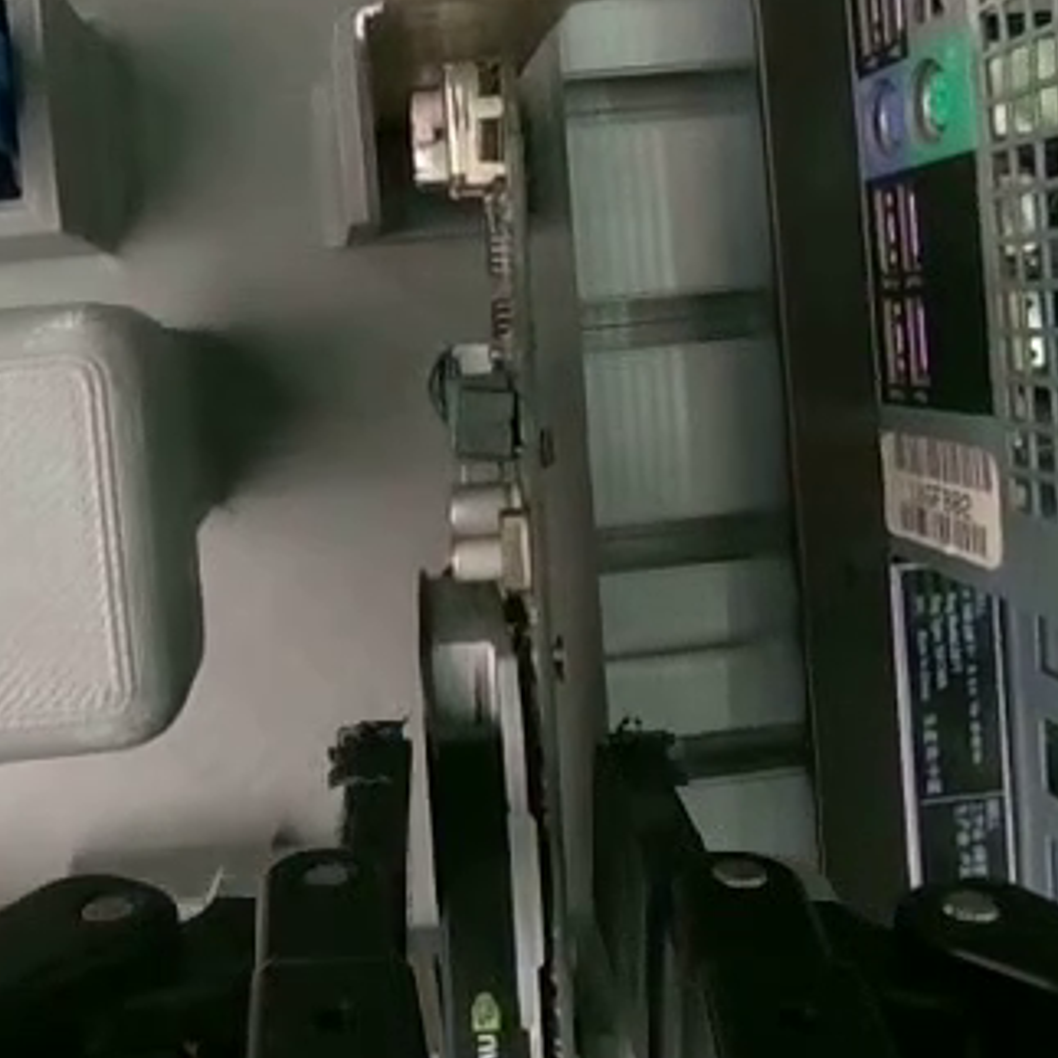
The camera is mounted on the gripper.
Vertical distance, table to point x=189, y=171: 0.0 in
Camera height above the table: 8.7 in
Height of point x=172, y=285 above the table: 0.0 in
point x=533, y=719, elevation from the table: 3.0 in
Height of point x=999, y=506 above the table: 1.9 in
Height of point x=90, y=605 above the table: 5.6 in
